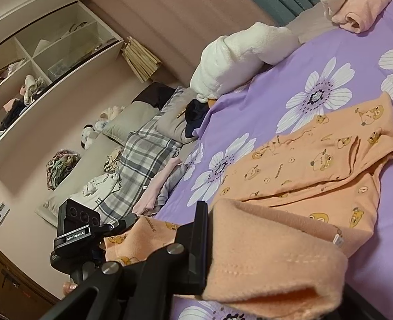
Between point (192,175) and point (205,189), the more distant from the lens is point (192,175).
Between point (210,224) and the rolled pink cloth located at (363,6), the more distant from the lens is the rolled pink cloth located at (363,6).
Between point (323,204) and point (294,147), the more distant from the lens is point (294,147).
